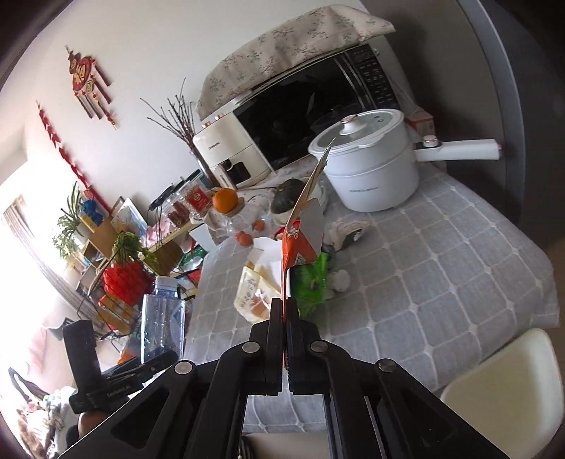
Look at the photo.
Q: Depth estimate for the green bag at (x=314, y=282), please. Use inches. Leave out the unit.
A: 13.7
Q: From this vantage point, how far off is the pale pouch at (x=254, y=297)? Use inches. Leave out the unit.
A: 15.5
Q: which one is more distant the spot at pixel (x=226, y=92) or the spot at pixel (x=275, y=274)
A: spot at pixel (x=226, y=92)
Q: Tell me how far into the scene the spot at pixel (x=298, y=95) sits, measured from the camera. Use inches. Leave out the unit.
A: 19.3
